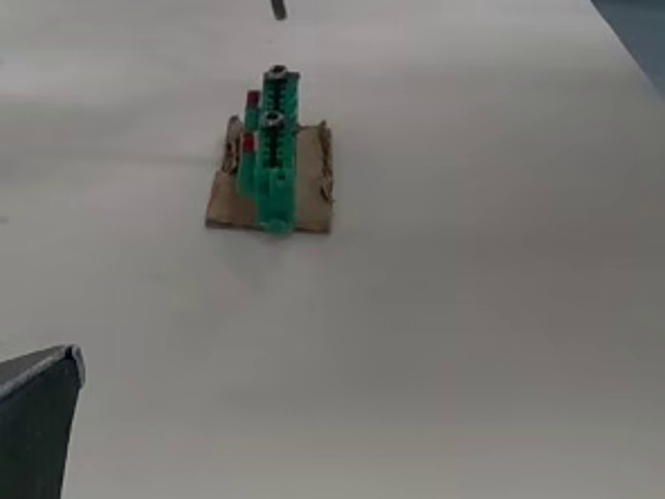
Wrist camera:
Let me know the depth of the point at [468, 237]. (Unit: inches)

7.7 inches

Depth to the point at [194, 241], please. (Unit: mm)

192 millimeters

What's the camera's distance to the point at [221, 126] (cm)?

22.6 centimeters

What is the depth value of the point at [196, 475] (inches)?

5.7 inches

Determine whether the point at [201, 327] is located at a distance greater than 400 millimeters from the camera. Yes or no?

No

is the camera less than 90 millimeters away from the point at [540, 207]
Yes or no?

No

